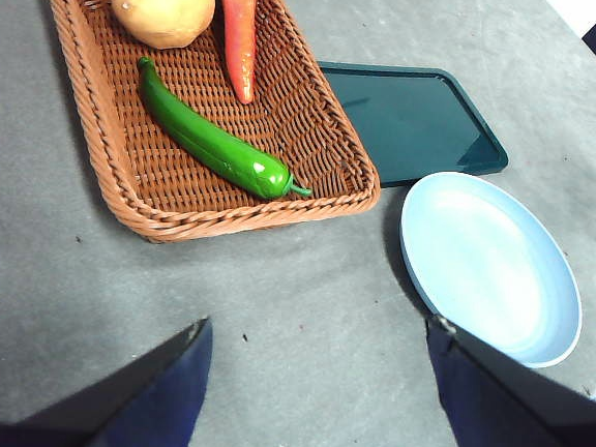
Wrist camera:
The end effector points straight at the tan potato after shifting 12 centimetres to the left and 11 centimetres up.
In the camera picture, the jaws need to travel toward the glossy dark green pepper by going up.
In the wrist camera image, the vertical offset of the orange-red carrot from the gripper's pointing line is 9 centimetres up.
The side-to-side move that centers the gripper on the orange-red carrot is 7 centimetres to the left.
To center on the blue plate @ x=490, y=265, the arm must translate right.
To bring the tool in line with the glossy dark green pepper, nudge it left.
The brown wicker basket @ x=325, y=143 sits 28 centimetres from the gripper's fingertips.
